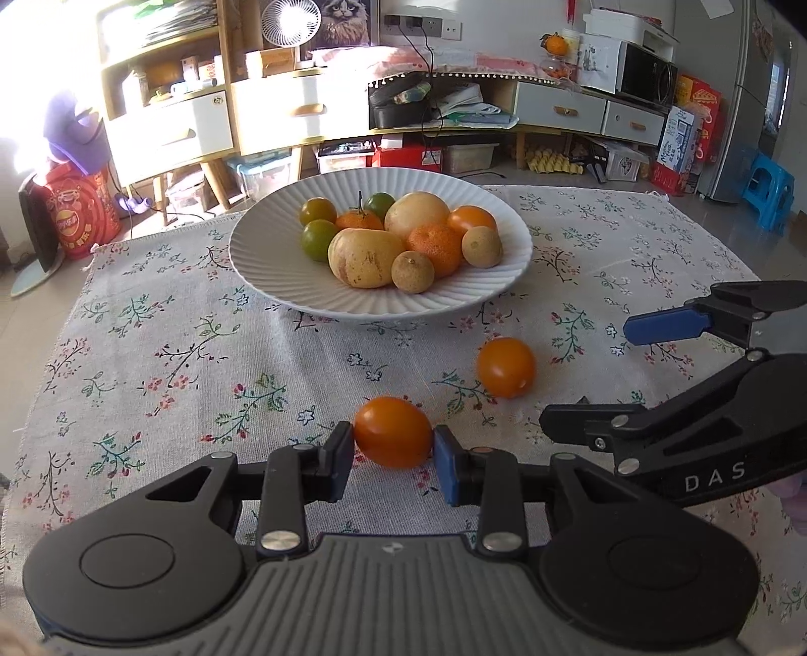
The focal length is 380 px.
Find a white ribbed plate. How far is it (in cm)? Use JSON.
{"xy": [267, 256], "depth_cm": 23.9}
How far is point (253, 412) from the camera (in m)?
0.180
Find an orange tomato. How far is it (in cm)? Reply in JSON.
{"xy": [391, 431], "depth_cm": 14.2}
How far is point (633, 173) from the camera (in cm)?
136.1
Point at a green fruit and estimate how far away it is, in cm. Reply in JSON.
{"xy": [318, 235], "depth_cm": 24.3}
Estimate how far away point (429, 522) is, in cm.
14.7
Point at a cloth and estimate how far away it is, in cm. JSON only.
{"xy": [172, 363], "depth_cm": 20.3}
